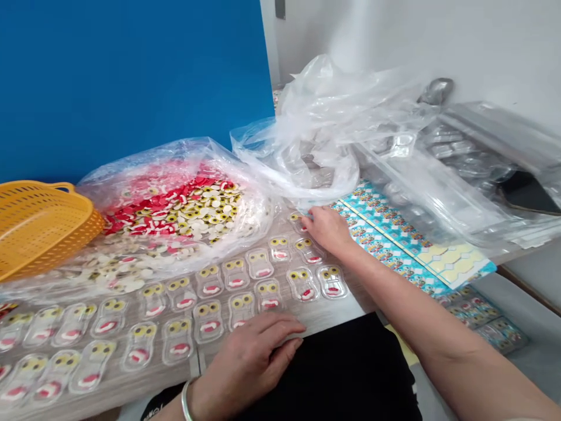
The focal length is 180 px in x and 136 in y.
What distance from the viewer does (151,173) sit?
413 millimetres

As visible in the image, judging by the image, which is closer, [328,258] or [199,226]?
[328,258]

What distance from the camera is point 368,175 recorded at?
0.485 m

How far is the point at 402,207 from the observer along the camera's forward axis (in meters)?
0.404

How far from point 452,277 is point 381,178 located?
0.311 m

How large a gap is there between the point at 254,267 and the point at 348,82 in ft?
1.887

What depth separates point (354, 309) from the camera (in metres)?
0.326

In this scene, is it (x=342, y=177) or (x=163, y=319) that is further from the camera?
(x=342, y=177)

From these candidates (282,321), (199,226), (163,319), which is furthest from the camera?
(199,226)

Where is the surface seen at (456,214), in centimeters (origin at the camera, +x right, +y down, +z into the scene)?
(34.4, 1.0, 33.7)

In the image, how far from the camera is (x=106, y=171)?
0.394 metres

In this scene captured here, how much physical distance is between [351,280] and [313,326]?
0.125 metres

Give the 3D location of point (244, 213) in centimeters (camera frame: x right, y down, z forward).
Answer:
(-8.0, 0.8, 41.6)

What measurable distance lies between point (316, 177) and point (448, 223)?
0.327m

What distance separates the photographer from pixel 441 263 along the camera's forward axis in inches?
13.98

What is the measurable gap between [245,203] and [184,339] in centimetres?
34.7

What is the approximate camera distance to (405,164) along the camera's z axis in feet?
1.316

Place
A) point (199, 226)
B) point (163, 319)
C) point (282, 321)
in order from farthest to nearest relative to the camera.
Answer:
point (199, 226), point (163, 319), point (282, 321)

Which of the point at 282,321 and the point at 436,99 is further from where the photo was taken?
the point at 436,99

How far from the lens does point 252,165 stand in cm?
44.1

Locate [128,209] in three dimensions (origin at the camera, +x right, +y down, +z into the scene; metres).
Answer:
(-0.350, -0.004, 0.440)

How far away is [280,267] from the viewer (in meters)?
0.382

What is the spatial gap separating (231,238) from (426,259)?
41.2cm
